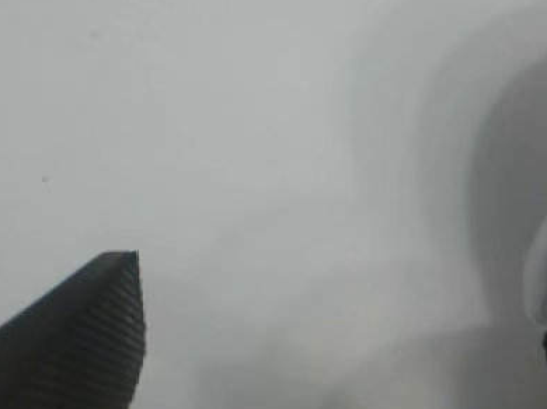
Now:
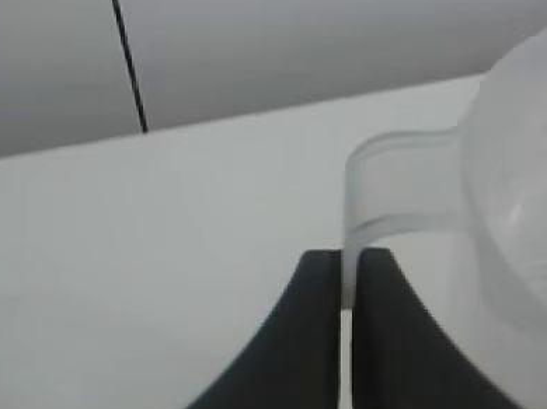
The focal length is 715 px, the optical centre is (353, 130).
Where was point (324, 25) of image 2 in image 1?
out of view
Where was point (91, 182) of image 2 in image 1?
out of view
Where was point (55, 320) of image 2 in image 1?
out of view
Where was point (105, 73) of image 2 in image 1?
out of view
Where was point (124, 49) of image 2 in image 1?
out of view
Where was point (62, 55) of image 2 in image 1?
out of view
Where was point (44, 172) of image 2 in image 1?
out of view
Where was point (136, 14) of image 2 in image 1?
out of view
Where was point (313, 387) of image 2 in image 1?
on the gripper
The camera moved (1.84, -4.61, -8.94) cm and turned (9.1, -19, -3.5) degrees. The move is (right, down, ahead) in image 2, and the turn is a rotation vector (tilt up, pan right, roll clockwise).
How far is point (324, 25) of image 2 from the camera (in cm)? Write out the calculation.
Match in image 1: out of view, so can't triangulate
Depth by eye ≈ 50.6 cm
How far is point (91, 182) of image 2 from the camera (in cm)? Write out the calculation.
Match in image 1: out of view, so can't triangulate
Depth by eye ≈ 38.1 cm
